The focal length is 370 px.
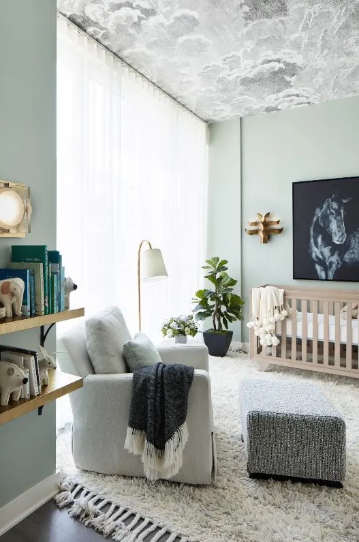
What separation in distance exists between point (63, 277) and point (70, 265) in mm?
889

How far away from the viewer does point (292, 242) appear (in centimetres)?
413

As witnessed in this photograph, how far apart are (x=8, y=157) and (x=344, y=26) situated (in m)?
2.36

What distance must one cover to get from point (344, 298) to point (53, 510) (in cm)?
270

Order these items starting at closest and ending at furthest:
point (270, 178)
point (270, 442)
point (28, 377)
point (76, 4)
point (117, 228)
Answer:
point (28, 377) → point (270, 442) → point (76, 4) → point (117, 228) → point (270, 178)

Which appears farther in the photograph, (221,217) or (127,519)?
(221,217)

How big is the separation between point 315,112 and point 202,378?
3350 millimetres

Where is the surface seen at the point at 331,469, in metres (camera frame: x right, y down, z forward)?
(0.75, 0.98, 1.83)

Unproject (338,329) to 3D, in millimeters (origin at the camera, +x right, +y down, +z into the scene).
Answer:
(1395, 513, 3234)

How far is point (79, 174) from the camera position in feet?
8.39

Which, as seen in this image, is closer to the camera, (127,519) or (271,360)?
(127,519)

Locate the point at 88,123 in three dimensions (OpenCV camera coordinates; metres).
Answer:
(-0.64, -1.04, 2.62)

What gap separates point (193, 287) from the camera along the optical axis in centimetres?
433

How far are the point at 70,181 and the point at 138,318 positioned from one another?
4.11 ft

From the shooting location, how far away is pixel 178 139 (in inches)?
154

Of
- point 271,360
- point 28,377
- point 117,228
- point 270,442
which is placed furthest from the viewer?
point 271,360

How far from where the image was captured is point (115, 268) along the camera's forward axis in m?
2.95

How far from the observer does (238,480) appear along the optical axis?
74.6 inches

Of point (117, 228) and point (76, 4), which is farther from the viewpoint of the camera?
point (117, 228)

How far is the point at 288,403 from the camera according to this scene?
1985mm

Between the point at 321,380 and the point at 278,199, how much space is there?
79.1 inches

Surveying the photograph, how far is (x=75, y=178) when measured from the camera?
2525mm

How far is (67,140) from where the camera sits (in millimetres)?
2449
